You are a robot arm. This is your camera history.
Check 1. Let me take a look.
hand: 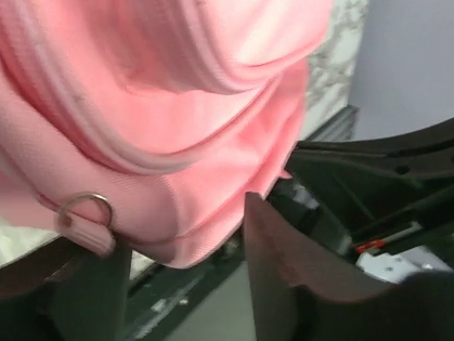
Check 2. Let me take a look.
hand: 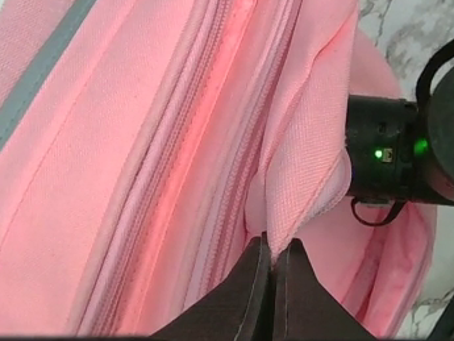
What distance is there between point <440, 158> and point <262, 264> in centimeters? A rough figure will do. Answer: 10
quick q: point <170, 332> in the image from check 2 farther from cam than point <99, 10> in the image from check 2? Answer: no
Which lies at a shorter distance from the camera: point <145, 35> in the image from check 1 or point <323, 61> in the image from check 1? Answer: point <145, 35> in the image from check 1
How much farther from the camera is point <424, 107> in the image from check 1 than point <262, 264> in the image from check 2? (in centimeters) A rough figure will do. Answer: 61
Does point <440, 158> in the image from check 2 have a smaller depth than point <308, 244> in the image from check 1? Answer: no
